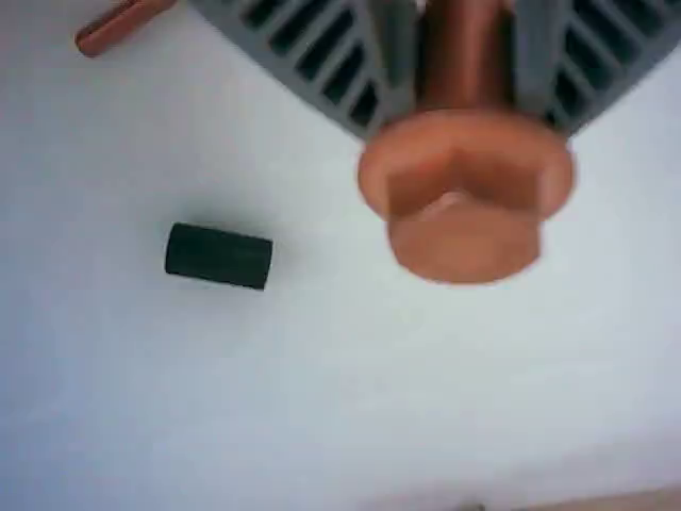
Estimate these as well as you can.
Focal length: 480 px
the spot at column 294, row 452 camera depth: 31.5 cm.
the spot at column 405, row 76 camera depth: 7.4 cm.
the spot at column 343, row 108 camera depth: 7.9 cm.
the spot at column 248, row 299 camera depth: 34.8 cm.
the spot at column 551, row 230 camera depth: 36.4 cm.
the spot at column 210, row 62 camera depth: 38.2 cm.
